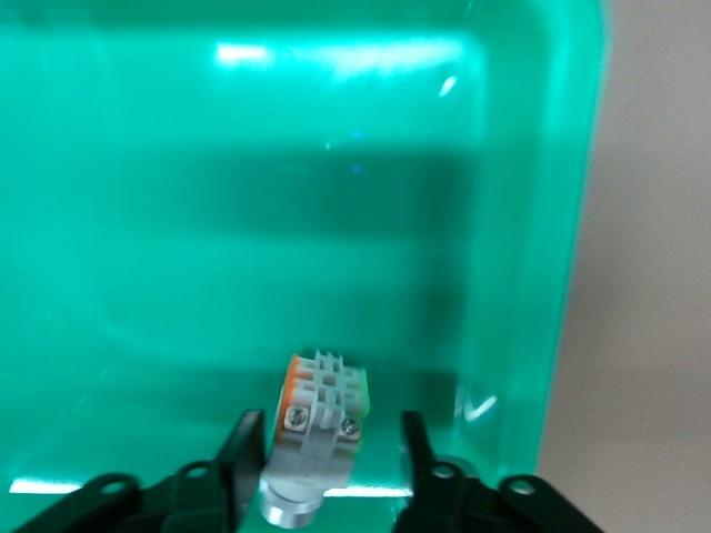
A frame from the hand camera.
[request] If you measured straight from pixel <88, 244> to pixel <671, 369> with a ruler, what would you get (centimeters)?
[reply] 24.2 centimeters
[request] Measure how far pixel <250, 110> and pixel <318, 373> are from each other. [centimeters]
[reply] 9.6 centimeters
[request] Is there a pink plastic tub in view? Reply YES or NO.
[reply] NO
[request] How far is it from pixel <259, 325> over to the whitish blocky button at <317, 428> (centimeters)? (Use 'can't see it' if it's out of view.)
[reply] 5.2 centimeters
